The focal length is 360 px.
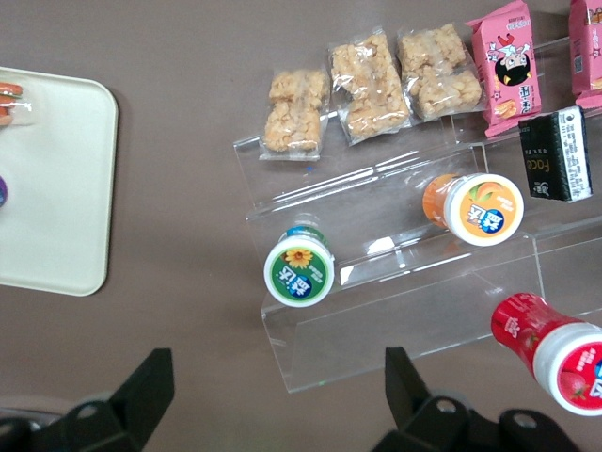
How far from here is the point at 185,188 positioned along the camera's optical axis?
44.9 cm

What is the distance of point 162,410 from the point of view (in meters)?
0.13

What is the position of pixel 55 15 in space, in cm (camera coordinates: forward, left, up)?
(42.6, 29.5, 25.0)

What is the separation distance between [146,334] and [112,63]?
0.34 meters

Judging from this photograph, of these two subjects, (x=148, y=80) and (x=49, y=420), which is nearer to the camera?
(x=148, y=80)

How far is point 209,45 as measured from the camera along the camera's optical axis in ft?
1.39

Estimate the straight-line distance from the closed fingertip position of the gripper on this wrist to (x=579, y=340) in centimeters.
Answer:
19.0

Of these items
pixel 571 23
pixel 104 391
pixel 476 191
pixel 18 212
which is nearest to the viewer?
pixel 476 191

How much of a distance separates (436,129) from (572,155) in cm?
15.8

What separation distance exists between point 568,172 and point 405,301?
0.732ft

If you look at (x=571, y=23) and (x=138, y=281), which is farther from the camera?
(x=138, y=281)

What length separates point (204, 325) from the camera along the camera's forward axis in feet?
1.55

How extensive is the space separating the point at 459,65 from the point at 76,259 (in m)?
0.51

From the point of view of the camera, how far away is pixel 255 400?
0.48 meters

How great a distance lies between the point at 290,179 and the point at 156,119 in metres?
0.18

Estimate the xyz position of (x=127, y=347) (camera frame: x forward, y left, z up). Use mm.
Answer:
(480, 237, -162)

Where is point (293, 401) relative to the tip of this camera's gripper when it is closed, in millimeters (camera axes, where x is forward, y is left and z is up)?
(328, 5, -181)

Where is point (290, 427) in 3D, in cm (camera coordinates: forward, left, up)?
(48.8, 2.0, -27.3)

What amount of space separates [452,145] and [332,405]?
1.199 feet

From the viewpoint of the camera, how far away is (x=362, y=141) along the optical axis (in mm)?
429

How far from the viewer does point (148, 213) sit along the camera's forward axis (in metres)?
0.46

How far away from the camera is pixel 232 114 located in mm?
435

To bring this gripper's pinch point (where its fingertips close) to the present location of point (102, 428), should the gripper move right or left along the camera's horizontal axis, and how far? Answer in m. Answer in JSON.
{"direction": "left", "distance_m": 0.040}

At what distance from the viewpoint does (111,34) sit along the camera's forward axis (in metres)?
0.43

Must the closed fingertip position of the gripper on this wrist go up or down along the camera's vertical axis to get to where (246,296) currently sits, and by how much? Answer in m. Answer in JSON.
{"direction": "down", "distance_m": 0.036}

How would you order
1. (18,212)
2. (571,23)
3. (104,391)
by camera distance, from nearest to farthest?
(571,23)
(18,212)
(104,391)
